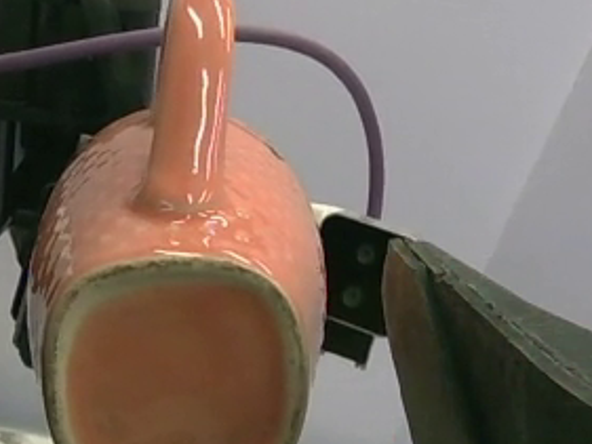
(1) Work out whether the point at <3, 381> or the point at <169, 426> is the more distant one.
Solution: the point at <3, 381>
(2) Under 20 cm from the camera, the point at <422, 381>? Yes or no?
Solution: yes
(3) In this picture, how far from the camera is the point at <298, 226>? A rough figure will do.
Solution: roughly 16 cm
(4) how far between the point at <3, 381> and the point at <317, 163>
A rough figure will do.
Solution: roughly 38 cm
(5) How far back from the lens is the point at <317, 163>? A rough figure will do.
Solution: roughly 86 cm
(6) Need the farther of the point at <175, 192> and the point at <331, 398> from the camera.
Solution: the point at <331, 398>
